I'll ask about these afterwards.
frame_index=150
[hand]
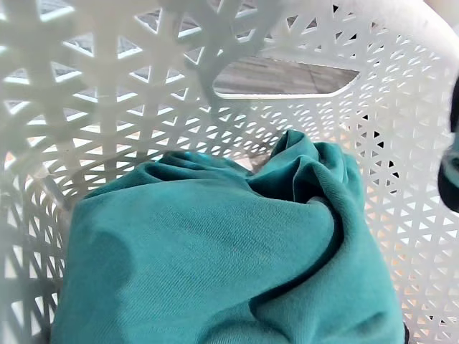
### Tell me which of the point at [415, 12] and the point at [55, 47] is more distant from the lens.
the point at [415, 12]

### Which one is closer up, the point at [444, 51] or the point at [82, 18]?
the point at [82, 18]

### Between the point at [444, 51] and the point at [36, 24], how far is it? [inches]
7 in

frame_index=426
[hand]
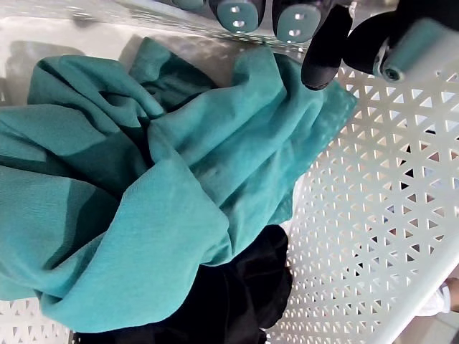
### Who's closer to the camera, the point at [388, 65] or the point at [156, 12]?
the point at [388, 65]

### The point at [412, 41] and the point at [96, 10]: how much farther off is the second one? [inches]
2 in

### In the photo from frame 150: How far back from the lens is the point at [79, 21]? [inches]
2 in

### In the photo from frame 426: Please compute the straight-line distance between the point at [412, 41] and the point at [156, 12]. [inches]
4 in

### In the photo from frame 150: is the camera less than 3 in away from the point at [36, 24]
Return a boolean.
true

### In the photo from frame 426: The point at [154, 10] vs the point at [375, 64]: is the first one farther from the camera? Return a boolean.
true

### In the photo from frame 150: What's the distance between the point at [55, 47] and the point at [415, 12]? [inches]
5 in

